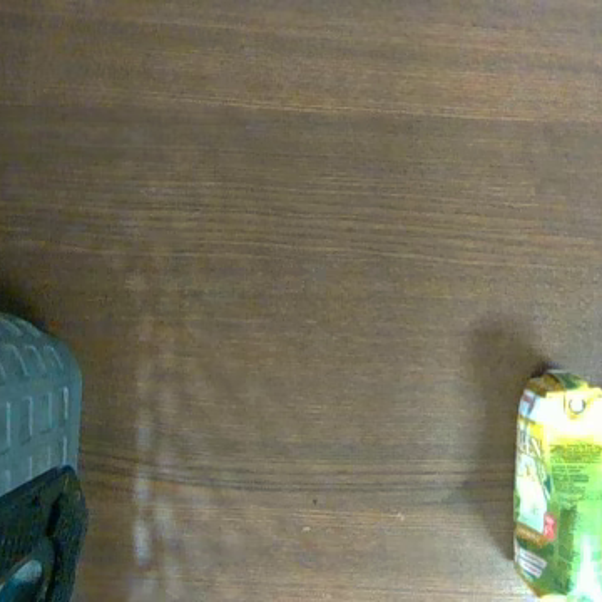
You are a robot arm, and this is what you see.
Does the TCP fall short of the yellow packet at (562, 423) after 80mm along its heading?
A. Yes
B. No
A
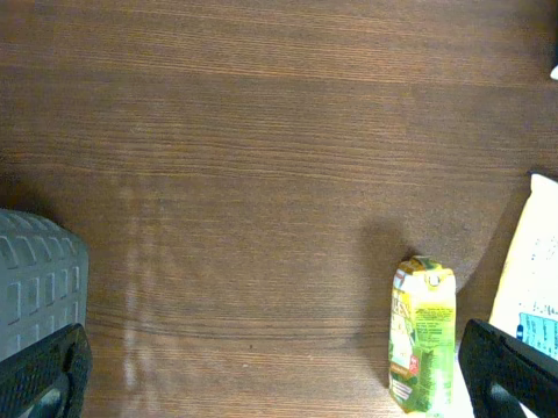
Does the TCP fall short of the yellow packet at (422, 315) after 80mm along its heading?
A. No
B. Yes
B
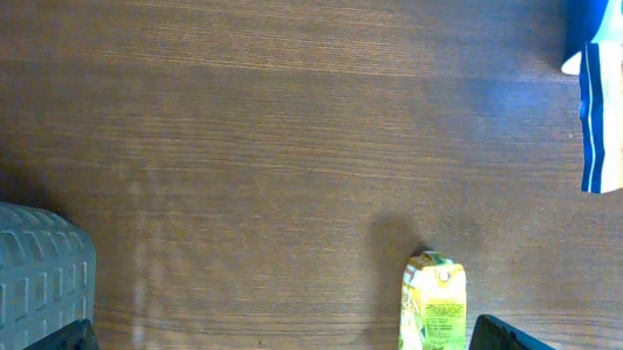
Does the TCP fall short of the yellow packet at (432, 308) after 280mm along its heading?
A. Yes
B. No
B
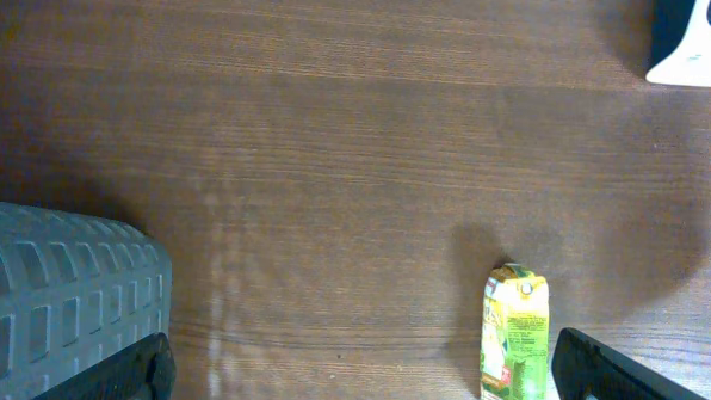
Does the TCP fall short of the yellow packet at (514, 326) after 94mm along its heading?
A. Yes
B. No
A
